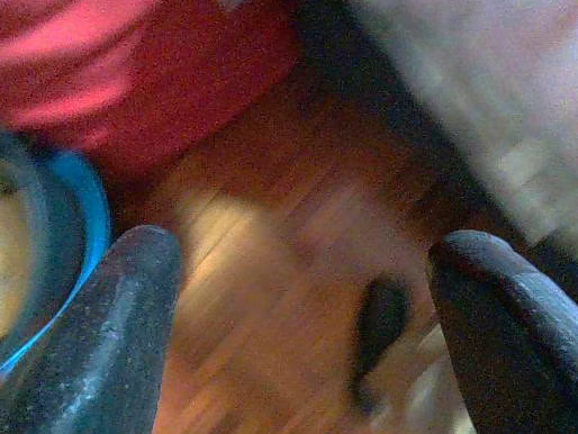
Prompt: Verify: point <88, 322> has smaller depth from the camera than point <406, 286>.
[a] Yes [b] No
Response: [a]

Prompt: i need the depth for point <443, 126>
[a] 69.6 cm [b] 43.8 cm
Response: [b]

Prompt: Which of point <97, 287> or point <101, 82> is the shorter distance from the camera?
[a] point <97, 287> [b] point <101, 82>
Response: [a]

Prompt: Along the viewing direction, how far away is point <0, 124>?
[a] 36.1 cm [b] 99.2 cm [c] 59.9 cm
Response: [a]

Prompt: I'd like to know the distance between point <101, 82> and point <550, 215>.
[a] 28.8 cm [b] 41.3 cm
Response: [b]

Prompt: What's the depth to point <550, 215>?
[a] 42.0 cm [b] 28.6 cm
Response: [a]

Prompt: What's the spatial distance between point <97, 287> and point <0, 124>?
[a] 37.0 cm [b] 75.5 cm
Response: [a]

